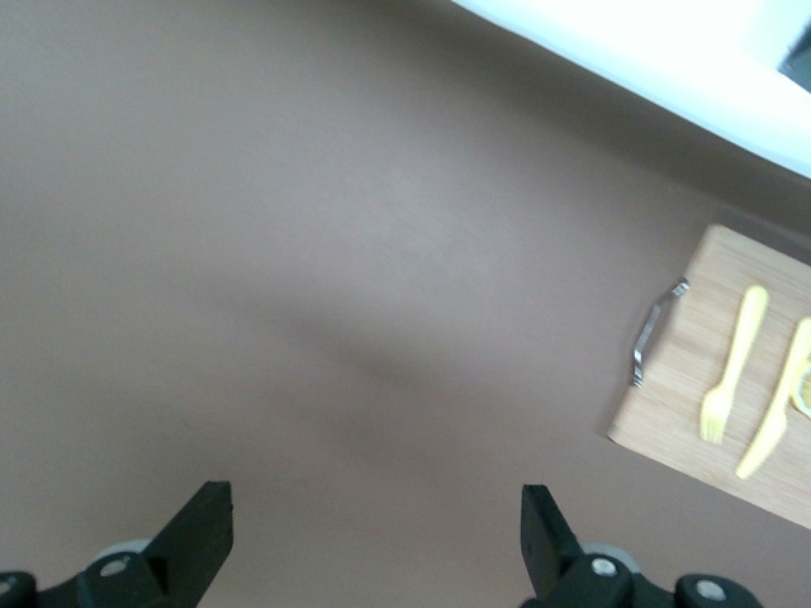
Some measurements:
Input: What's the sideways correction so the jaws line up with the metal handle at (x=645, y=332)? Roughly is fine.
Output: For the metal handle at (x=645, y=332): 25 centimetres to the right.
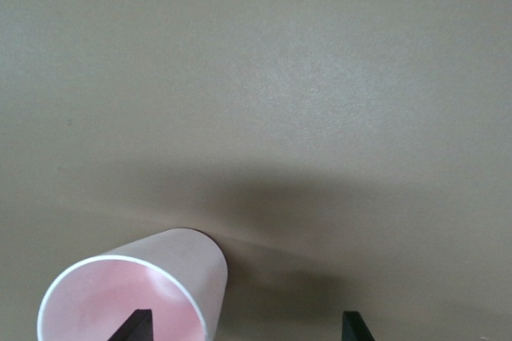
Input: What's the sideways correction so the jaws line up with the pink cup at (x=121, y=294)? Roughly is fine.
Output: For the pink cup at (x=121, y=294): 8 centimetres to the left.
